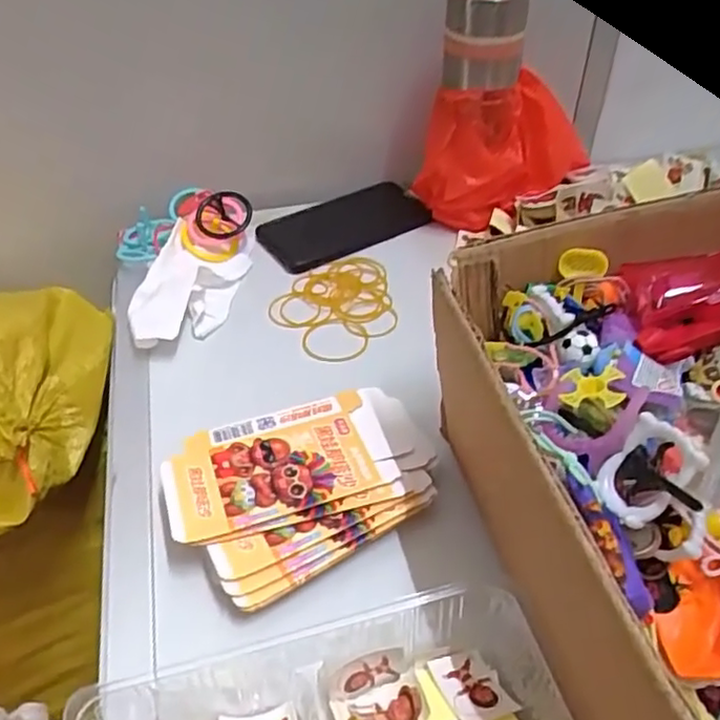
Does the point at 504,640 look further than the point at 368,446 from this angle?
No

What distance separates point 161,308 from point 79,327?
0.119m

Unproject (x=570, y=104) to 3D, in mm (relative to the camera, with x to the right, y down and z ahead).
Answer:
(208, -252, 672)

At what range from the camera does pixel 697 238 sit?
39.8 centimetres

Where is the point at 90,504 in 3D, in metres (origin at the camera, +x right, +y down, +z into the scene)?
(-0.267, 0.143, 0.674)

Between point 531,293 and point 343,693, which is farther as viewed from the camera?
point 531,293

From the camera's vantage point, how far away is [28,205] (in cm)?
70.2

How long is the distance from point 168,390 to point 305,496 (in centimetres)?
17.2

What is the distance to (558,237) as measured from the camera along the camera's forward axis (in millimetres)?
372

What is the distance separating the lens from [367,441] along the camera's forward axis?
420mm

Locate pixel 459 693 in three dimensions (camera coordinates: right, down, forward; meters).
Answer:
(0.047, 0.160, 0.326)

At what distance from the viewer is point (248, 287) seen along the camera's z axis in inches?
22.70

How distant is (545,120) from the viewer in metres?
0.607

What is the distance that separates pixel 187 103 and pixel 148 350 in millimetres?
187

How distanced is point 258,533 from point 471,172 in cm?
36.9

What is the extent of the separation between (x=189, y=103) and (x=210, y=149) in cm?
8.2

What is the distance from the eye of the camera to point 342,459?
1.341ft

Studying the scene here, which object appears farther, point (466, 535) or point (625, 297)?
point (466, 535)

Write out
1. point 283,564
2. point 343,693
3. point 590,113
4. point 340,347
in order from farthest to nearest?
point 590,113 → point 340,347 → point 283,564 → point 343,693

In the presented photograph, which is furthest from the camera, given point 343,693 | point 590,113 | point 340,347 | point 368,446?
point 590,113

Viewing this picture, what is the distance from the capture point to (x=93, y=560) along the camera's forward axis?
69.6 centimetres

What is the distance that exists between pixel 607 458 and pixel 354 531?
0.152 metres

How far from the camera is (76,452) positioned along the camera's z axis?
542 millimetres
